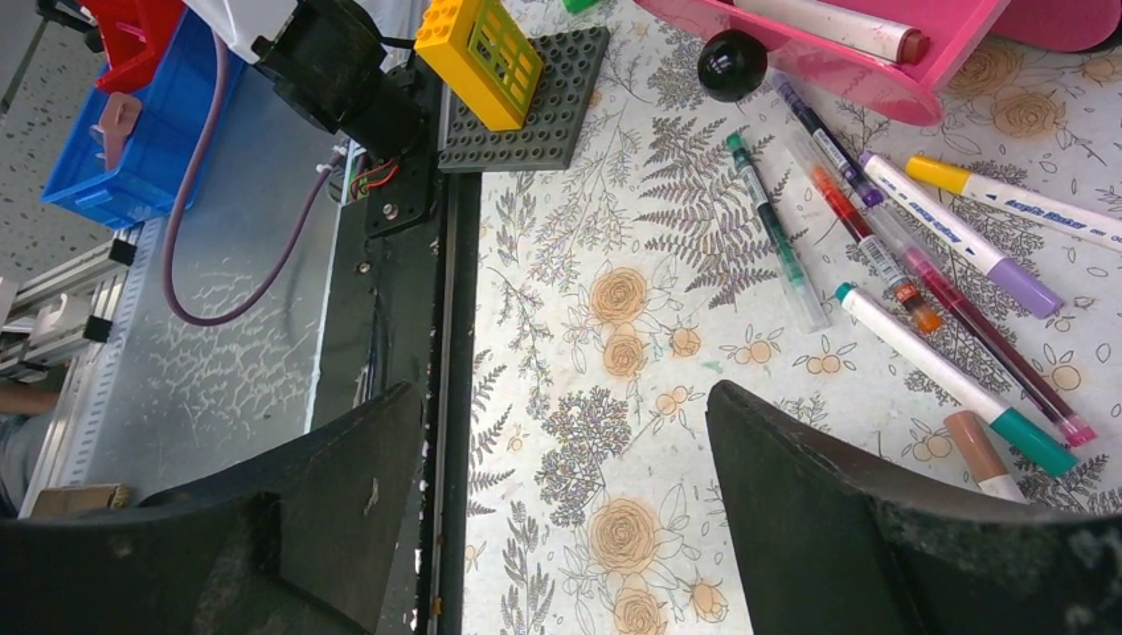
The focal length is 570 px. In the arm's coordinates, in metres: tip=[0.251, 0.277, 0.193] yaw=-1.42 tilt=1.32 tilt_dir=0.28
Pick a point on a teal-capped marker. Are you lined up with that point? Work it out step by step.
Teal-capped marker: pixel (1011, 423)
Spot straight below the gripper: (729, 486)
Error right in the picture: about 0.127 m
Error up in the picture: about 0.016 m
Picture right, in the arm's axes = (cos(yaw), sin(yaw)) = (cos(-1.42), sin(-1.42)) = (0.150, -0.989)
Picture up, in the arm's axes = (-sin(yaw), cos(yaw)) = (0.989, 0.150)
Move = error right * picture right + error up * picture up = 0.127 * (0.150, -0.989) + 0.016 * (0.989, 0.150) = (0.035, -0.123) m
Target = tip + move = (0.251, 0.277) + (0.035, -0.123) = (0.286, 0.154) m
Distance to move = sqrt(0.035^2 + (-0.123)^2) = 0.128 m
Lined up (within 0.02 m)? 0.128 >= 0.02, so no
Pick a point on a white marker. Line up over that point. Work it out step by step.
White marker: pixel (1003, 270)
Spot straight below the gripper: (729, 486)
Error right in the picture: about 0.143 m
Error up in the picture: about 0.088 m
Picture right, in the arm's axes = (cos(yaw), sin(yaw)) = (cos(-1.42), sin(-1.42)) = (0.150, -0.989)
Picture up, in the arm's axes = (-sin(yaw), cos(yaw)) = (0.989, 0.150)
Move = error right * picture right + error up * picture up = 0.143 * (0.150, -0.989) + 0.088 * (0.989, 0.150) = (0.108, -0.128) m
Target = tip + move = (0.251, 0.277) + (0.108, -0.128) = (0.359, 0.149) m
Distance to move = sqrt(0.108^2 + (-0.128)^2) = 0.167 m
Lined up before the move (within 0.02 m)? 0.167 >= 0.02, so no
